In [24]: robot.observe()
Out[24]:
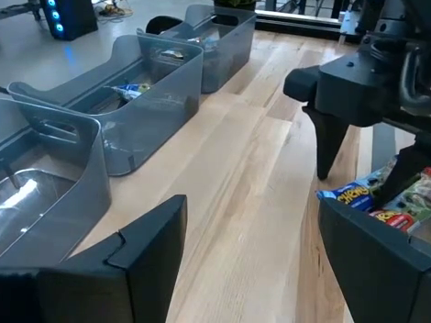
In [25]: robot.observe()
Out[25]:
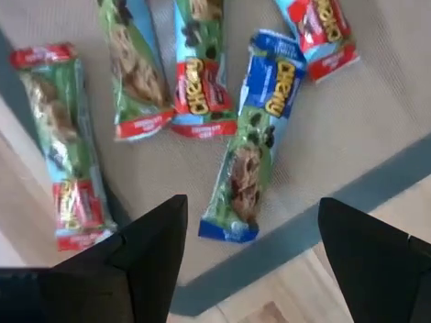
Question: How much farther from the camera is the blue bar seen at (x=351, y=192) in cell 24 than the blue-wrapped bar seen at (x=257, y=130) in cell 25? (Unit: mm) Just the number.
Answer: 91

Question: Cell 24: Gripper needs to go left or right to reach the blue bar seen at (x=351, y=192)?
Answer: right

